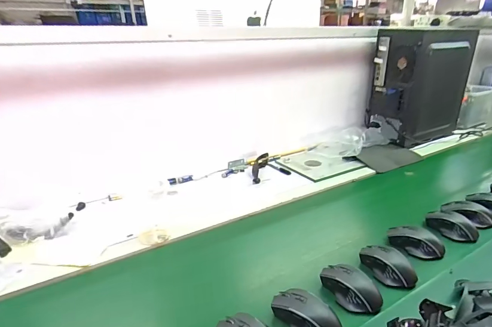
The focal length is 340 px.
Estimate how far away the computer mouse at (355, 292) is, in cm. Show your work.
Edge pixels: (332, 265), (375, 314)
Physical span ≈ 11.4 cm
Span in pixels = √((375 − 332)² + (314 − 265)²) = 65 px
Depth = focal length × physical span ÷ span in pixels = 340 × 11.4 ÷ 65 = 59.6 cm
